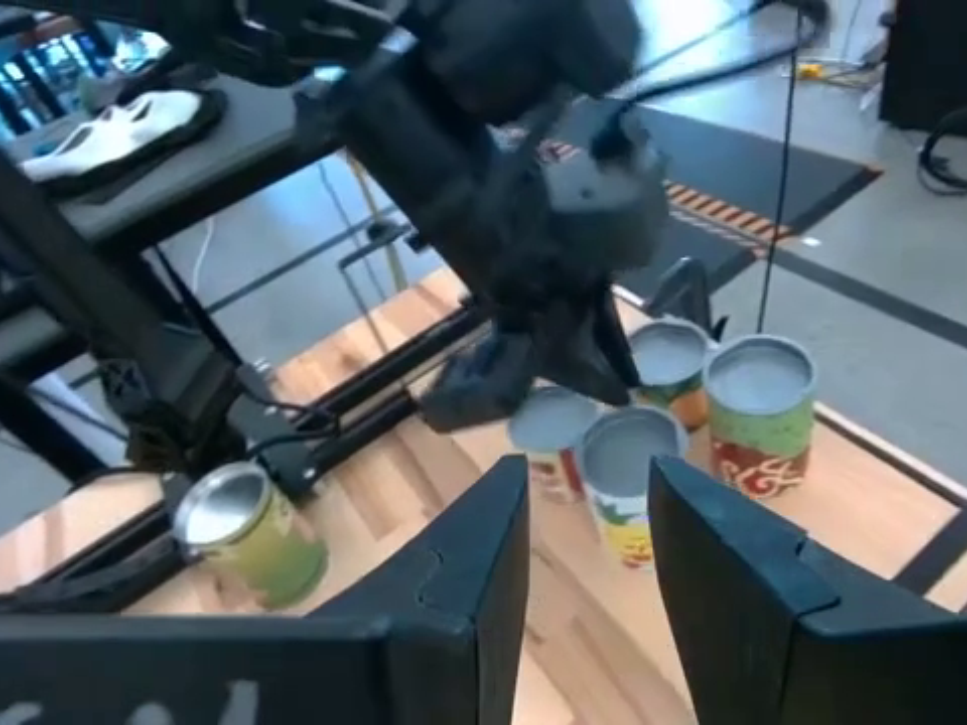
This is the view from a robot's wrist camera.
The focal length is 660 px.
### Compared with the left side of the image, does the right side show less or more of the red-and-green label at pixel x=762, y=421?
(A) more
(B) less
(A) more

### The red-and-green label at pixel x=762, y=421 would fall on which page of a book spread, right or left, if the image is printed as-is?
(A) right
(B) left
(A) right

